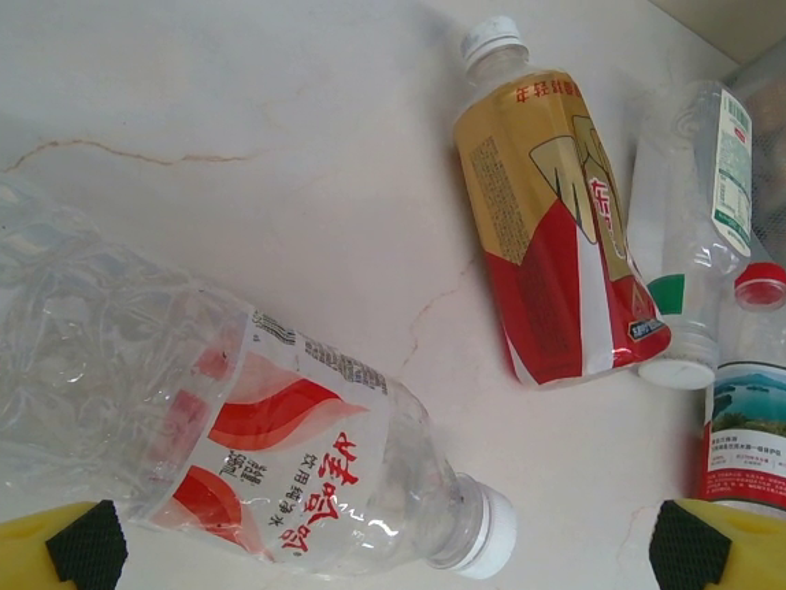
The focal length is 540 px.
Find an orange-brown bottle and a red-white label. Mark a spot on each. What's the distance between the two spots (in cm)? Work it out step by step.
Orange-brown bottle: pixel (575, 304), depth ≈ 22.8 cm
Red-white label: pixel (755, 457), depth ≈ 29.2 cm
Gap in the image plane ≈ 14.8 cm
Depth gap = 29.2 - 22.8 = 6.4 cm
Distance = √(gap in the image plane² + depth gap²) = √(14.8² + 6.4²) = 16.1 cm
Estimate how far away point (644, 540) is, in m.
0.290
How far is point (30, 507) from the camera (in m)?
0.152
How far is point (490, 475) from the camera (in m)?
0.245
